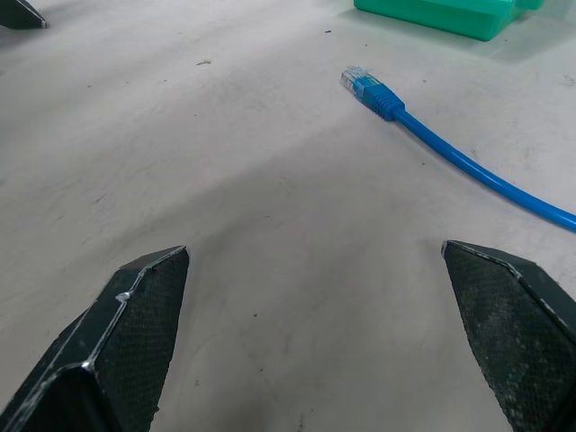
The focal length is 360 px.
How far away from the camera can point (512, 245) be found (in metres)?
0.11

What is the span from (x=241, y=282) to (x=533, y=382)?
76 mm

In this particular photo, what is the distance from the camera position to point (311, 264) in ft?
0.37

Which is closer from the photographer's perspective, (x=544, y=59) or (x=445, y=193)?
(x=445, y=193)

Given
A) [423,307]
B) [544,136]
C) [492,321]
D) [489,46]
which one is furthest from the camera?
[489,46]

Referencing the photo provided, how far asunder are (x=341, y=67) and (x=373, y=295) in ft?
0.44

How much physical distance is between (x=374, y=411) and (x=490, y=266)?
0.04 m

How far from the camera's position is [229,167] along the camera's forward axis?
146 mm

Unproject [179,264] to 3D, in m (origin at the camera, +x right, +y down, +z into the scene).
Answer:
(-0.028, 0.013, 0.096)

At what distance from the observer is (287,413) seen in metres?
0.09

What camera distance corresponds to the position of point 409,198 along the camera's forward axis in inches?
4.95

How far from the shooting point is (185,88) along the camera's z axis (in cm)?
19.3

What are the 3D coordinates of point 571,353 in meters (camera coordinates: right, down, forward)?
(0.047, 0.023, 0.058)

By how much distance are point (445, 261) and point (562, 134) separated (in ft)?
0.27

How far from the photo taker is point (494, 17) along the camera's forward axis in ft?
0.60

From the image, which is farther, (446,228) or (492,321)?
(446,228)

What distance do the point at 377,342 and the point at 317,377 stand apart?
18 mm

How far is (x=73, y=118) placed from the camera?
185 mm

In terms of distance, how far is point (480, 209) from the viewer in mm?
120

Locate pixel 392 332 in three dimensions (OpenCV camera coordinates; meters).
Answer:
(0.030, 0.031, 0.095)

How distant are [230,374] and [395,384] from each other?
0.138ft

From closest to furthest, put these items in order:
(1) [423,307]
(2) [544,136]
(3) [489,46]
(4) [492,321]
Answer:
(4) [492,321] → (1) [423,307] → (2) [544,136] → (3) [489,46]

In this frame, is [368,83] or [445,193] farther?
[368,83]
